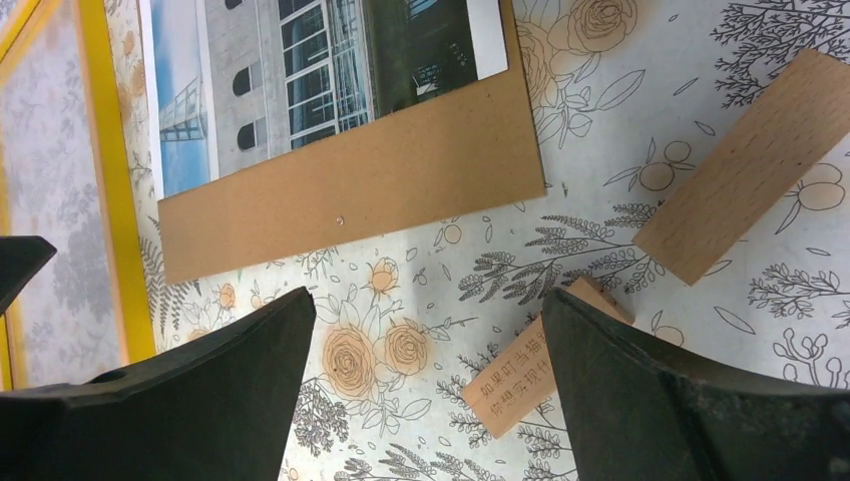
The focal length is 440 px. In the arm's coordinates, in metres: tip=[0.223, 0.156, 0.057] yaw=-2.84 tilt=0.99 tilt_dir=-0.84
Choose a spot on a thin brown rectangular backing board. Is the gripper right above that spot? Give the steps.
Thin brown rectangular backing board: pixel (792, 125)
Going straight down, the gripper lands at: (494, 285)
Offset right in the picture ≈ 0.104 m
Offset up in the picture ≈ 0.054 m
Picture right, in the arm's axes = (cos(yaw), sin(yaw)) = (cos(-2.84), sin(-2.84)) = (-0.955, -0.297)
Picture up, in the arm's axes = (-sin(yaw), cos(yaw)) = (0.297, -0.955)
Move = offset right × picture right + offset up × picture up = 0.104 × (-0.955, -0.297) + 0.054 × (0.297, -0.955) = (-0.083, -0.082) m
New position = tip + move = (0.223, 0.156) + (-0.083, -0.082) = (0.140, 0.074) m
Distance to move = √((-0.083)² + (-0.082)²) = 0.117 m
Lined up (within 0.02 m)? 0.117 ≥ 0.02, so no
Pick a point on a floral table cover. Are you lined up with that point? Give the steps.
Floral table cover: pixel (651, 70)
Going straight down, the gripper lands at: (494, 285)
Offset right in the picture ≈ 0.064 m
Offset up in the picture ≈ 0.083 m
Picture right, in the arm's axes = (cos(yaw), sin(yaw)) = (cos(-2.84), sin(-2.84)) = (-0.955, -0.297)
Picture up, in the arm's axes = (-sin(yaw), cos(yaw)) = (0.297, -0.955)
Move = offset right × picture right + offset up × picture up = 0.064 × (-0.955, -0.297) + 0.083 × (0.297, -0.955) = (-0.036, -0.098) m
New position = tip + move = (0.223, 0.156) + (-0.036, -0.098) = (0.187, 0.058) m
Distance to move = √((-0.036)² + (-0.098)²) = 0.104 m
Lined up (within 0.02 m)? 0.104 ≥ 0.02, so no
